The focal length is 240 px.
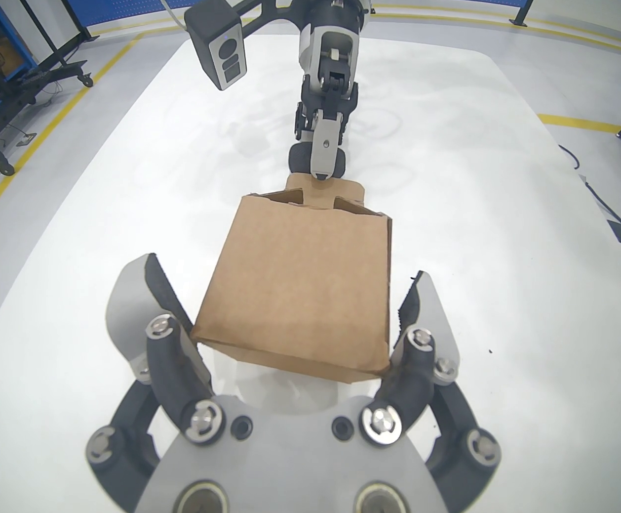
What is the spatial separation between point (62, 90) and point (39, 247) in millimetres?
2688

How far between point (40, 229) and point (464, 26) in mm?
3469

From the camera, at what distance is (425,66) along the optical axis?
1.306 feet

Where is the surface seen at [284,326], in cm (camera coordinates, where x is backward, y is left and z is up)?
(-9.4, 1.1, -2.8)

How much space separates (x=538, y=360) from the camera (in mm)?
168

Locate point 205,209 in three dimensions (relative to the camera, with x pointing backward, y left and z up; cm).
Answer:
(-22.6, 10.3, 4.6)

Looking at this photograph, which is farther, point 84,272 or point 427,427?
point 84,272

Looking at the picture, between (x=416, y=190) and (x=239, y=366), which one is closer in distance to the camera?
(x=239, y=366)

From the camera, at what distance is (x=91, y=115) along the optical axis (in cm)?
143.1

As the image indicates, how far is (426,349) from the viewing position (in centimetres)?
8.2

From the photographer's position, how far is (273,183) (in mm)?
245

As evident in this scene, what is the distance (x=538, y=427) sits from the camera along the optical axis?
0.478 feet

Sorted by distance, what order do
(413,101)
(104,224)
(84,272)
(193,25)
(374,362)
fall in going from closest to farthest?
(374,362), (193,25), (84,272), (104,224), (413,101)

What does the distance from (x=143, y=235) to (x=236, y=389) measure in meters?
0.163

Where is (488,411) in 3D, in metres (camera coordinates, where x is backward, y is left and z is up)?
(-0.150, -0.118, -0.102)

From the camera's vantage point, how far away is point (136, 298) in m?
0.077

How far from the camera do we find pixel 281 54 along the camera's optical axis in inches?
15.73

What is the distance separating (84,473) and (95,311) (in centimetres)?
11.0

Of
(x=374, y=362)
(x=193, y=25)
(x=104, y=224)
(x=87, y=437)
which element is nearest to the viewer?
(x=374, y=362)

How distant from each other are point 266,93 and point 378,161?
0.199 meters

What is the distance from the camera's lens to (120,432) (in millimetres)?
59

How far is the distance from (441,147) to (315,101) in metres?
0.176

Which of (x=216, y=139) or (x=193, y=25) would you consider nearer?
(x=193, y=25)
